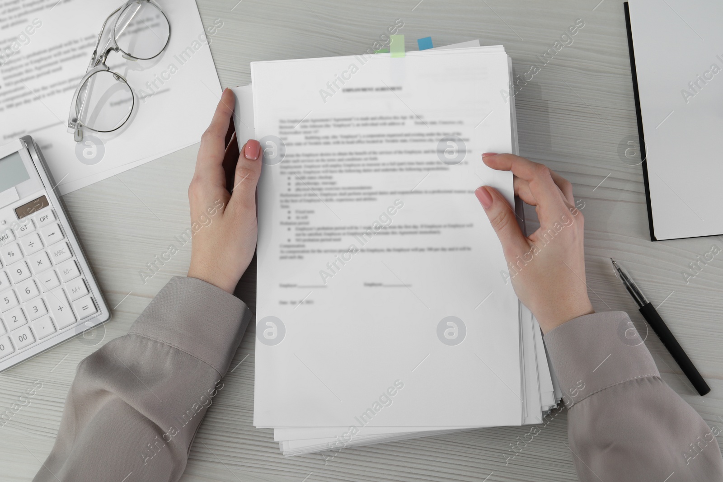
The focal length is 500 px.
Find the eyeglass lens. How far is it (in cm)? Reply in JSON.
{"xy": [104, 102], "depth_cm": 43.1}
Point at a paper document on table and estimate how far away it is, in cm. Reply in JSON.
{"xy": [385, 242], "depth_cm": 39.9}
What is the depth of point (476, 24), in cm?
43.3
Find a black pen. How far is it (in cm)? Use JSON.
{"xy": [662, 332], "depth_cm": 40.3}
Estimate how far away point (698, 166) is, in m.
0.414
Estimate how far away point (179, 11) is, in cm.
43.6
